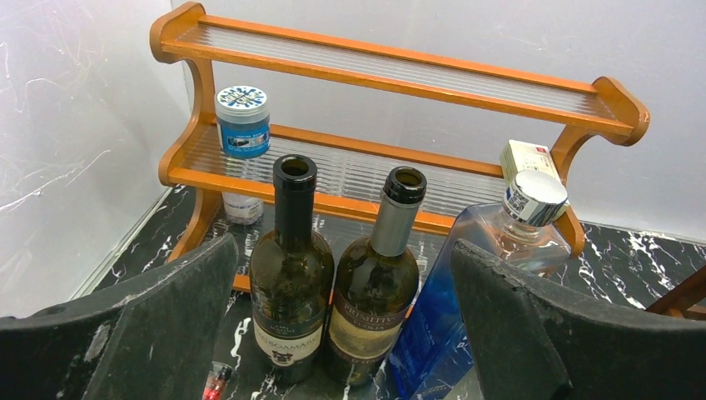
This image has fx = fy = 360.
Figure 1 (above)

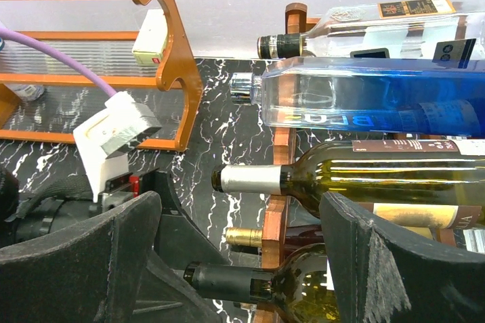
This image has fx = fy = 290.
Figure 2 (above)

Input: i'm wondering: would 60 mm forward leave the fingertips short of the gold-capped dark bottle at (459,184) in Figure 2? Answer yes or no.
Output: no
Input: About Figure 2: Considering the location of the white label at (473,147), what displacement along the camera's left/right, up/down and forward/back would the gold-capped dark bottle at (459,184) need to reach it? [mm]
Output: 13 mm right, 28 mm up and 3 mm forward
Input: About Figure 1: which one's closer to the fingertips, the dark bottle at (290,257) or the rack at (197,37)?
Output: the dark bottle
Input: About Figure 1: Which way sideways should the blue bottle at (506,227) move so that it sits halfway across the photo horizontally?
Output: left
